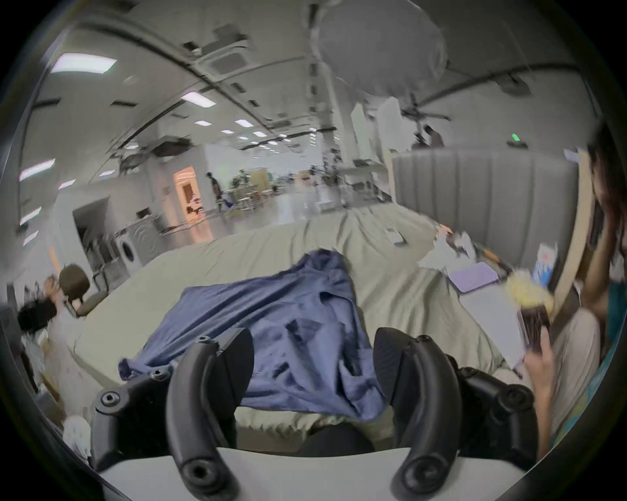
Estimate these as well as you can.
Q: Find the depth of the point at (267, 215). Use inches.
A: 163.3 inches
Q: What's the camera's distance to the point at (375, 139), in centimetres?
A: 346.4 centimetres
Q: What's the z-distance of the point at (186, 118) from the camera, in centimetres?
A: 493.4 centimetres
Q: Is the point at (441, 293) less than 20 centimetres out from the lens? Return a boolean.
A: False
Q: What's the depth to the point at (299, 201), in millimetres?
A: 4930 millimetres
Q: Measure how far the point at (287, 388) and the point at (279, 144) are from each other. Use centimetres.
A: 788.2 centimetres
